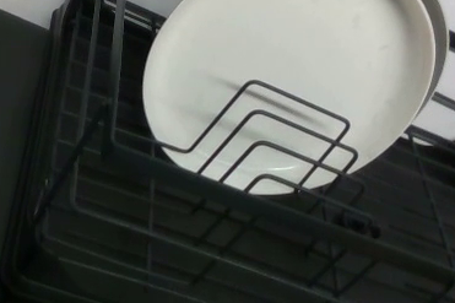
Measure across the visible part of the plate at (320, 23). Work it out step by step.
Real size: about 20.3 cm
Edge pixels: (152, 133), (425, 7)
Apparent size = sqrt((425 - 152)^2 + (133 - 7)^2) = 301 px
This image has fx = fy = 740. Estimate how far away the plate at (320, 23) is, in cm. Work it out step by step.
Depth = focal length * real size / apparent size = 740 * 20.3 / 301 = 49.9 cm
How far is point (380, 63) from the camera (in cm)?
51.9
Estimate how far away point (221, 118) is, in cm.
55.7
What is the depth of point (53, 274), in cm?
45.3
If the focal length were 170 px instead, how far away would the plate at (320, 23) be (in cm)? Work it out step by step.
Depth = focal length * real size / apparent size = 170 * 20.3 / 301 = 11.5 cm
